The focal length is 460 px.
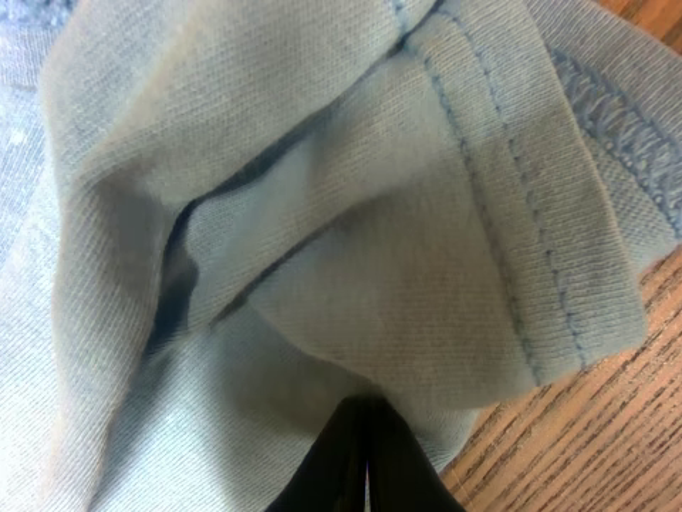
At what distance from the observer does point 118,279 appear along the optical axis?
0.071 metres

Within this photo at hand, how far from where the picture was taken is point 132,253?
72mm

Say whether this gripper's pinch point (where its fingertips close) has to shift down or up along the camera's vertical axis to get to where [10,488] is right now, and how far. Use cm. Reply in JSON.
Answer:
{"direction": "down", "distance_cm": 1.8}

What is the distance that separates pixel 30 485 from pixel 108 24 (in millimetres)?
100

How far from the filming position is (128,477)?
10.4cm

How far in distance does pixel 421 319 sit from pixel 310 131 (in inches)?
1.38

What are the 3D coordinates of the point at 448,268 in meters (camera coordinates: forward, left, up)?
(0.073, -0.017, -0.002)

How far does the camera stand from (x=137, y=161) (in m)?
0.067

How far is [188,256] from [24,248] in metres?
0.037

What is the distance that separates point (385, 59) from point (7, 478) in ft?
0.395

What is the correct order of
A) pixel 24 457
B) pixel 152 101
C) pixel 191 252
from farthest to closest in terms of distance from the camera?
1. pixel 24 457
2. pixel 191 252
3. pixel 152 101

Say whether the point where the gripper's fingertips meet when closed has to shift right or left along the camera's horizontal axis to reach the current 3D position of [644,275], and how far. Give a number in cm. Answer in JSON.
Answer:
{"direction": "right", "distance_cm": 5.3}

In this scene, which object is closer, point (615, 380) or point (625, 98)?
point (625, 98)

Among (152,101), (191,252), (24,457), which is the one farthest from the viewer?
(24,457)

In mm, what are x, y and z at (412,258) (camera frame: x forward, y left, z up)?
(74, -12, 0)

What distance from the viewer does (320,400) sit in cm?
9.1

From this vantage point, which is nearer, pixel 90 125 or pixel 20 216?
pixel 90 125

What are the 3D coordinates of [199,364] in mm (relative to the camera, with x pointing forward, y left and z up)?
(95, 28, -22)

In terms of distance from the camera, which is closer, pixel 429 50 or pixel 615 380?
pixel 429 50

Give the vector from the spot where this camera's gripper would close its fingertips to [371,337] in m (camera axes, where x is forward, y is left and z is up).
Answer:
(-0.018, 0.000, 0.021)

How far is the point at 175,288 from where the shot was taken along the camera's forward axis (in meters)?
0.086

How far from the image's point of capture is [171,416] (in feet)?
0.323

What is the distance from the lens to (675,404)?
0.090 metres

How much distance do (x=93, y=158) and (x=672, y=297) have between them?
0.102 m

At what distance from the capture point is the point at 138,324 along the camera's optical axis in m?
0.075

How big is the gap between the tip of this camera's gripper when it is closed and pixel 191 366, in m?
0.037
